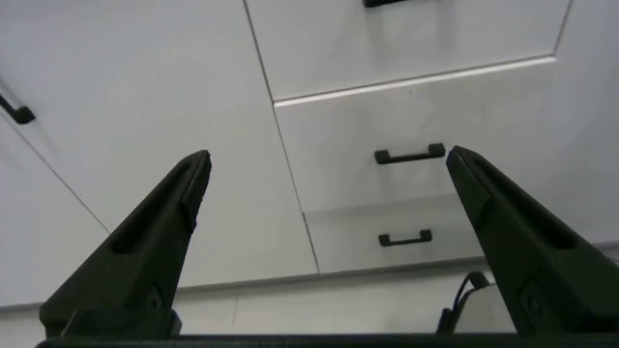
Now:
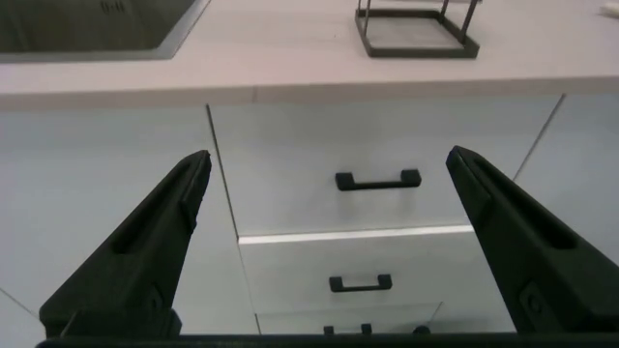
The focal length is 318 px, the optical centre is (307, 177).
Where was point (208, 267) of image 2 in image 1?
[249, 144]
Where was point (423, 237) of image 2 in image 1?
[470, 79]
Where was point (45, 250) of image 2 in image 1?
[104, 133]
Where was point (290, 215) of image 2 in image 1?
[321, 61]
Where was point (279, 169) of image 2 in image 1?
out of view
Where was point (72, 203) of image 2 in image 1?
[119, 66]
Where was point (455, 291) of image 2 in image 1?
[521, 171]
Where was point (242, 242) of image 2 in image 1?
[278, 103]
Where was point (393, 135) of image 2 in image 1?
out of view
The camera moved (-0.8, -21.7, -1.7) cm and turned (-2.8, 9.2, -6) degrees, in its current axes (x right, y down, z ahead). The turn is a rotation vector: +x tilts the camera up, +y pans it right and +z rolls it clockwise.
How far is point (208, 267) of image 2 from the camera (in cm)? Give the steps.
Same point in image 1: (249, 144)
Lens distortion: small
With the camera's turn undone = (249, 144) rotated by (2.8, -9.2, 6) degrees = (199, 117)
Disparity in y = 117 - 267 = -150 px
Pixels from centre = 117 - 177 = -60 px
Depth = (focal length · move down - pixels from centre · move ahead) / disparity = (318 · (-21.7) - (-60) · (-1.7)) / (-150) = (-6900.6 - 102) / (-150) = -7002.6 / (-150) = 46.7 cm
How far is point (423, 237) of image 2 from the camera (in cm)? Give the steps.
Same point in image 1: (470, 79)
Lens distortion: small
With the camera's turn undone = (470, 79) rotated by (2.8, -9.2, 6) degrees = (421, 83)
Disparity in y = 83 - 237 = -154 px
Pixels from centre = 83 - 177 = -94 px
Depth = (focal length · move down - pixels from centre · move ahead) / disparity = (318 · (-21.7) - (-94) · (-1.7)) / (-154) = (-6900.6 - 159.8) / (-154) = -7060.4 / (-154) = 45.8 cm
